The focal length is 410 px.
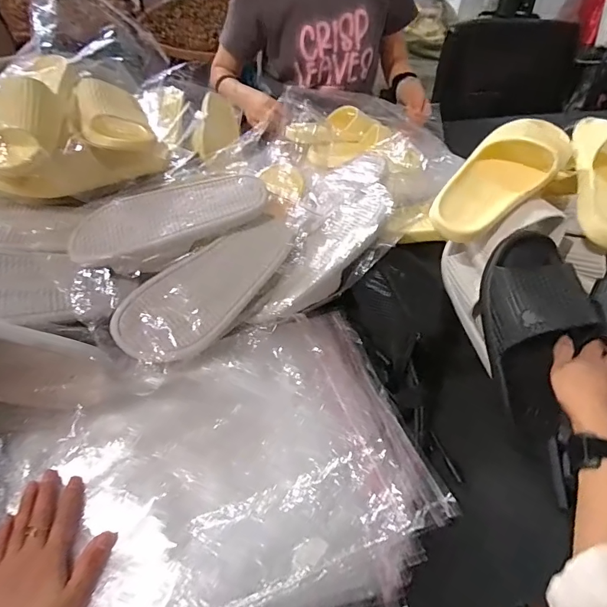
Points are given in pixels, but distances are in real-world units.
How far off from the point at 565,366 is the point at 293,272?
0.346 m

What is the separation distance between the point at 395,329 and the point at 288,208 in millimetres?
229

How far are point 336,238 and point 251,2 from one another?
723mm

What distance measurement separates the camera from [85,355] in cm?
47.6

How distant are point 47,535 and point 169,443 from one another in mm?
136

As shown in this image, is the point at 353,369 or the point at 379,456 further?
the point at 353,369

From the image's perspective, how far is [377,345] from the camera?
1.857ft

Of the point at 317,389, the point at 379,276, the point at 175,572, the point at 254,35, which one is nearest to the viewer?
the point at 175,572

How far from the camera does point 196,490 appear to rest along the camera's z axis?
0.431m

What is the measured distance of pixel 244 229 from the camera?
22.14 inches

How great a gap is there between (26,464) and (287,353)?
1.041 ft

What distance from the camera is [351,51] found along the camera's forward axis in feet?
3.300

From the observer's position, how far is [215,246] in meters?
0.545

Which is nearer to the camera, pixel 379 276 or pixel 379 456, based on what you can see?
pixel 379 456

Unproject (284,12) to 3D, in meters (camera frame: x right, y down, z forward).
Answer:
(-0.046, -0.695, 0.979)

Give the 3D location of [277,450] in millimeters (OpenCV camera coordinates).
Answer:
(-29, 166, 462)

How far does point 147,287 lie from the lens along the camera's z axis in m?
0.499

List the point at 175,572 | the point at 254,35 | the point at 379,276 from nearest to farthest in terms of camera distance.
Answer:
the point at 175,572 < the point at 379,276 < the point at 254,35

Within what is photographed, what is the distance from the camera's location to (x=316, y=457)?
45.4cm

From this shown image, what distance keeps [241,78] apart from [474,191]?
0.779 metres

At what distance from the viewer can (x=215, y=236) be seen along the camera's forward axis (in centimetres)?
54.7

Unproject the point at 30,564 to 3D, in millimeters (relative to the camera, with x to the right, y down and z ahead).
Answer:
(-252, 241, 376)
